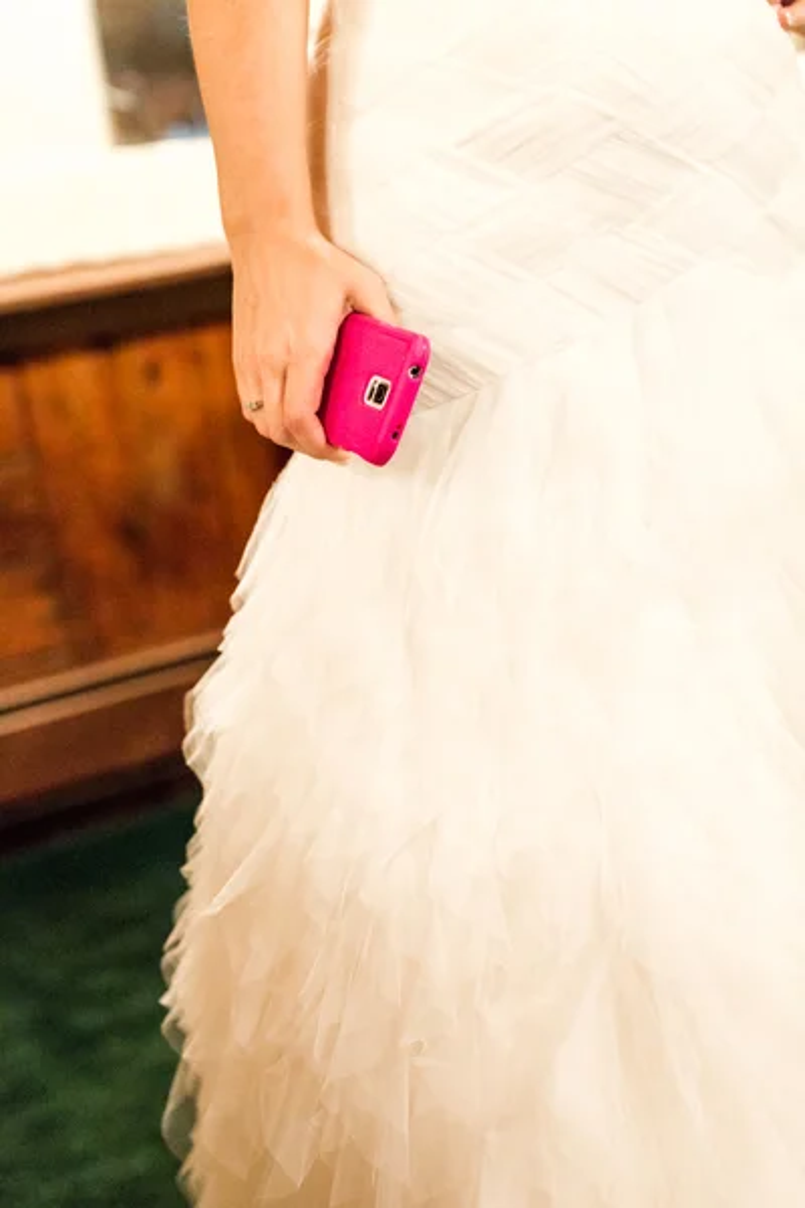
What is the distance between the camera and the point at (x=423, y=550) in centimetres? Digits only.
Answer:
100.9
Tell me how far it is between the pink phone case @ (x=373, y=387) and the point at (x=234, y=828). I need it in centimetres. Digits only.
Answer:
33.1
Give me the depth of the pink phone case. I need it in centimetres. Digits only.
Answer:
94.6
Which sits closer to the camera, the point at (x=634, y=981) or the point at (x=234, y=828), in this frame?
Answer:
point at (x=634, y=981)
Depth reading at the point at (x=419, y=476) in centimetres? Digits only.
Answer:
101.8
